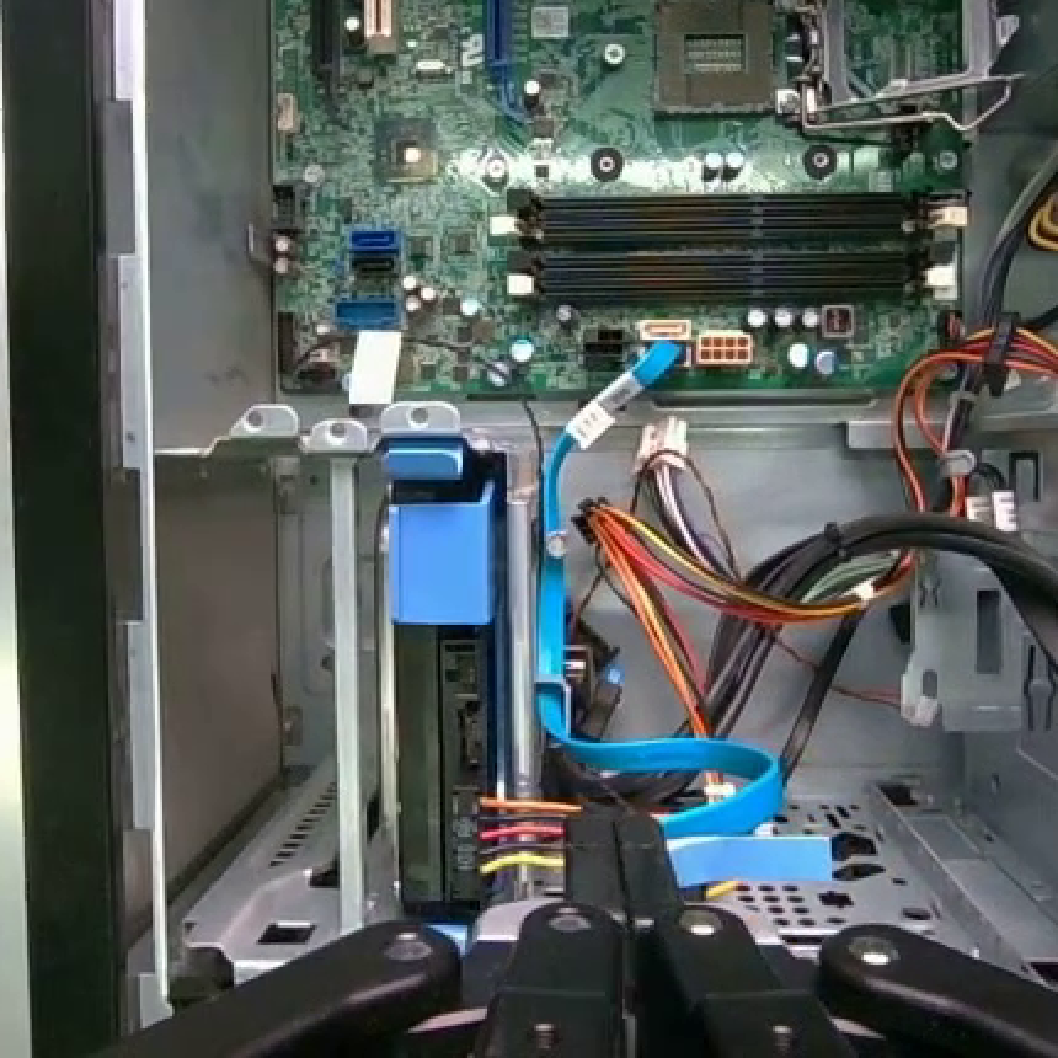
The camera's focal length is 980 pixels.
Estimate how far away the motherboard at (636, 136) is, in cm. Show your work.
True size ≈ 24.1 cm
Endpoints: (276, 136), (960, 136)
Apparent size = 960 - 276 = 684 px
Depth = focal length * true size / apparent size = 980 * 24.1 / 684 = 34.5 cm
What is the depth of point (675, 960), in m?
0.104
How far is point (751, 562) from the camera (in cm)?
35.7
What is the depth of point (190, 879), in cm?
25.7
